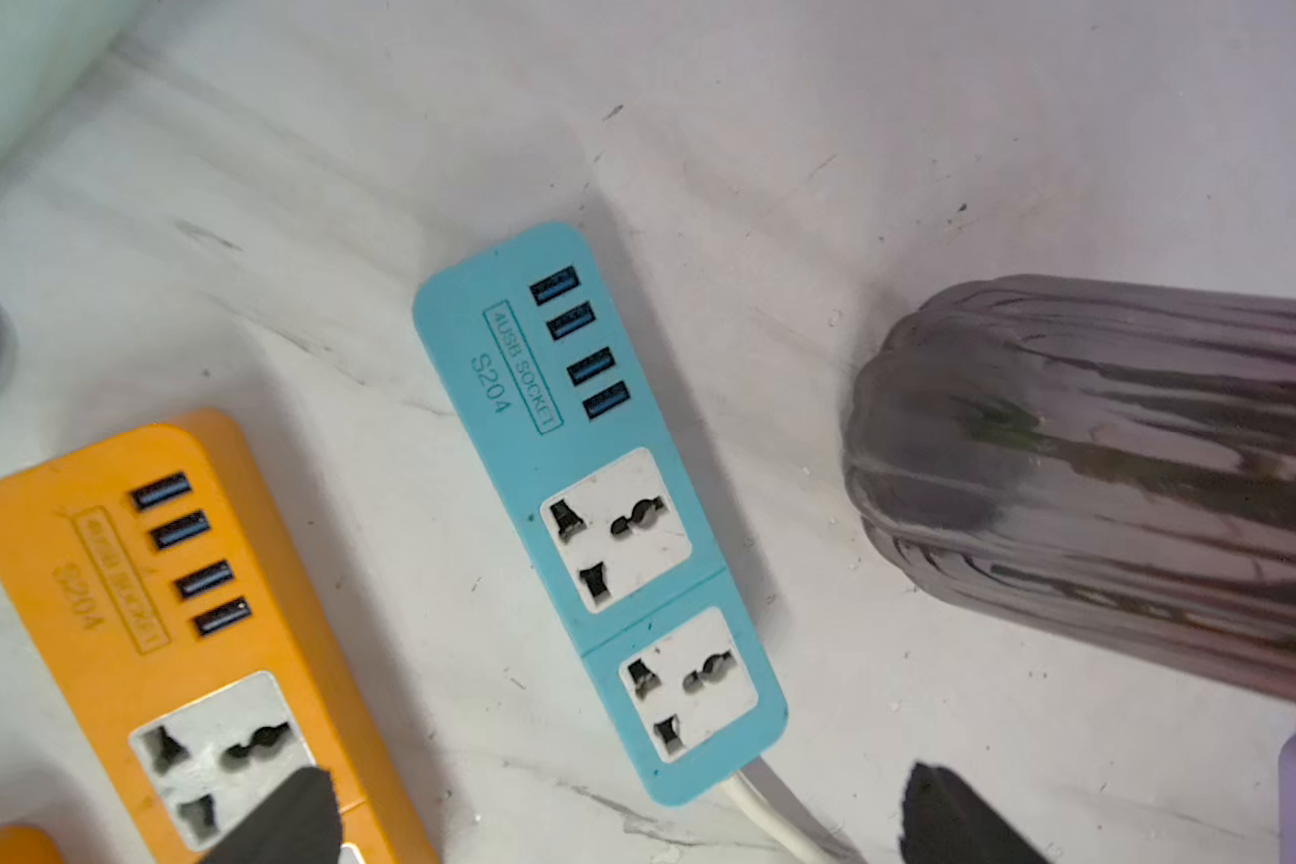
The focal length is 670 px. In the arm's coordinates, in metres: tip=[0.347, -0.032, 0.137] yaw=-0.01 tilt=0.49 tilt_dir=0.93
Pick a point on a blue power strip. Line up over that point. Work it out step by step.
Blue power strip: at (599, 508)
Spot straight below the gripper: (520, 567)
Offset right in the picture ≈ 0.017 m
Offset up in the picture ≈ 0.022 m
Picture right, in the arm's axes = (cos(yaw), sin(yaw)) = (cos(-0.01), sin(-0.01)) = (1.000, -0.010)
Picture up, in the arm's axes = (-sin(yaw), cos(yaw)) = (0.010, 1.000)
Move = offset right * picture right + offset up * picture up = 0.017 * (1.000, -0.010) + 0.022 * (0.010, 1.000) = (0.017, 0.022) m
New position = tip + move = (0.347, -0.032) + (0.017, 0.022) = (0.364, -0.010) m
Length of the move = sqrt(0.017^2 + 0.022^2) = 0.028 m
Lined up already (within 0.02 m)? 0.028 >= 0.02, so no
